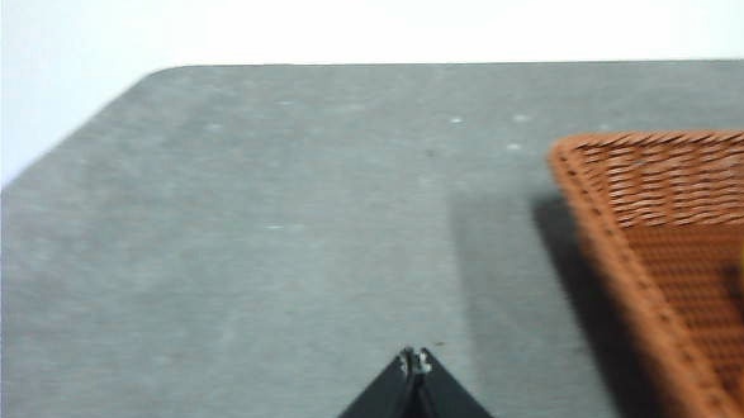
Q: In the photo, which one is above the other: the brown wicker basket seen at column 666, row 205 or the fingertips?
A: The brown wicker basket seen at column 666, row 205 appears above the fingertips in the photo.
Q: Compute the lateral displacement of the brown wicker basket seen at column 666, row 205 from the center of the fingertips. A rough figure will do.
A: 7 inches to the right to line up with the brown wicker basket seen at column 666, row 205.
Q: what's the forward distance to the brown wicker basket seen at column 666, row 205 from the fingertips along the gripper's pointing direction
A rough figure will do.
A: Approx. 10 inches.
